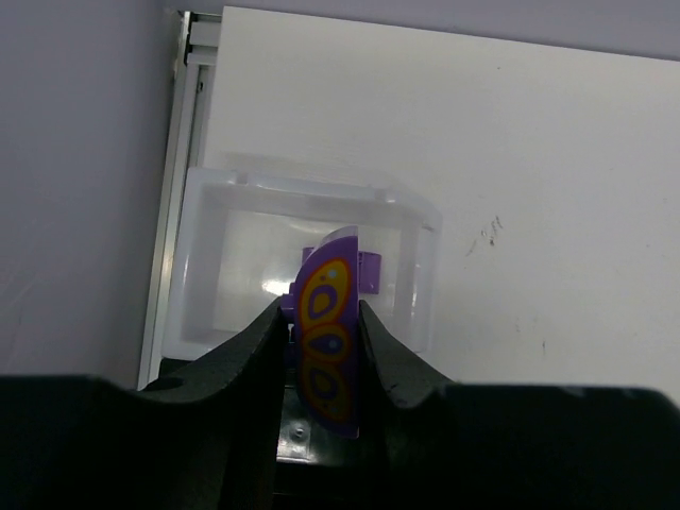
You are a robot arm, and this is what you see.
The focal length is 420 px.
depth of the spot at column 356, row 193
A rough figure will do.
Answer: 27 cm
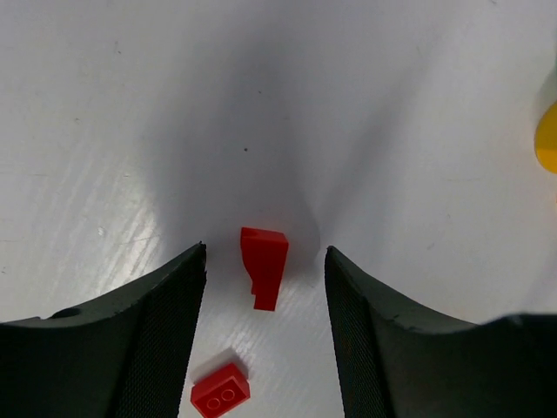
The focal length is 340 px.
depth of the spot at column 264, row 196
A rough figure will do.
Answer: 15 cm
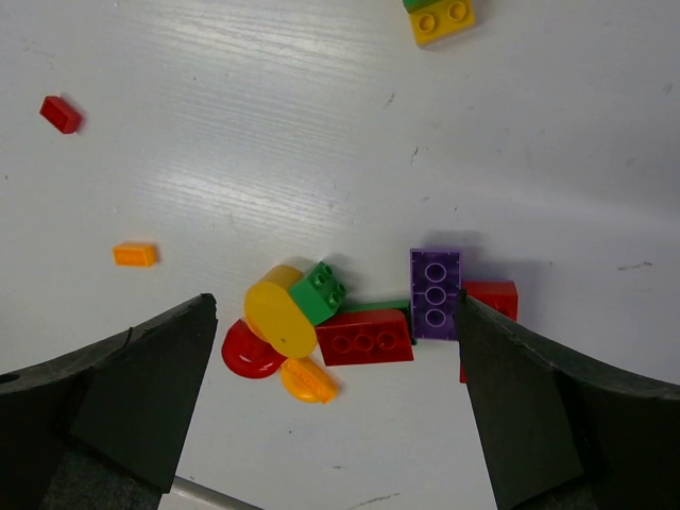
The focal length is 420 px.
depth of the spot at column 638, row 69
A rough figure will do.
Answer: 22 cm
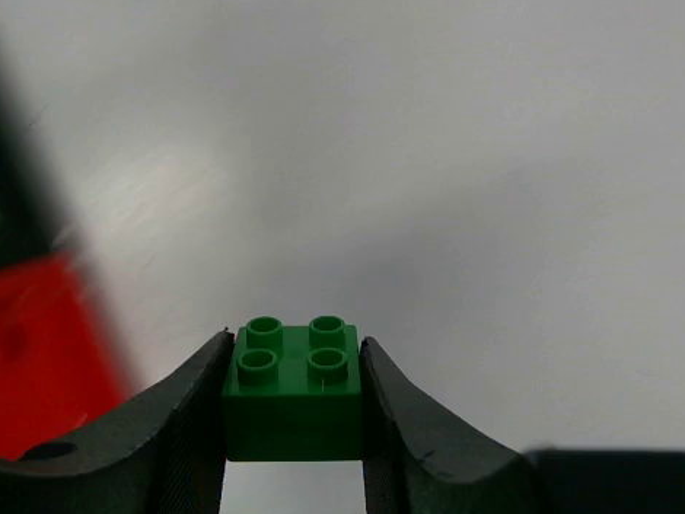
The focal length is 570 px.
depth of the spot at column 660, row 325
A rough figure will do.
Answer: 35 cm
